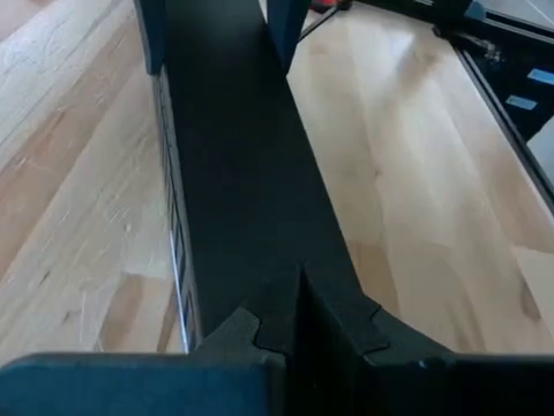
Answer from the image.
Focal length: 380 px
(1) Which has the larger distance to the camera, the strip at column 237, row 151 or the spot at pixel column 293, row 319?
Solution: The more distant is the strip at column 237, row 151.
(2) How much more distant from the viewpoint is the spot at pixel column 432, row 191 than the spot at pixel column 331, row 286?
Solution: 18.0 centimeters, approximately.
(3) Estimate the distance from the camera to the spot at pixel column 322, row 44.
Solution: It's roughly 37.7 centimeters from the lens.
